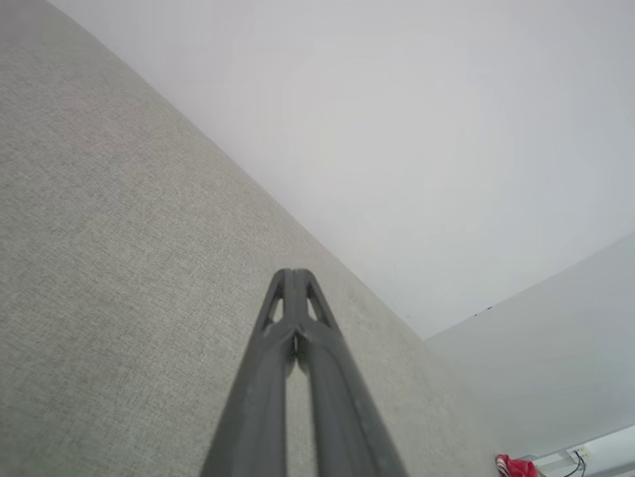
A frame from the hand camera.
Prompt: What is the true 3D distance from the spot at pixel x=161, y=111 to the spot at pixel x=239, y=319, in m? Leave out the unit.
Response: 0.261

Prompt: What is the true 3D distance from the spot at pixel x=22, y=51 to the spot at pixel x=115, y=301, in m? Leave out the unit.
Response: 0.245

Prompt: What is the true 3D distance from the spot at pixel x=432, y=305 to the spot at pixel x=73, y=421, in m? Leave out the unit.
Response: 0.783

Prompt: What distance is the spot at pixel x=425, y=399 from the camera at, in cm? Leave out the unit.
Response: 41.6

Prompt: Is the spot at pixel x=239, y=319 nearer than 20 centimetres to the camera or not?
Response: no

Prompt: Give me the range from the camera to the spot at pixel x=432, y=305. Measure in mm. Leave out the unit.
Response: 819

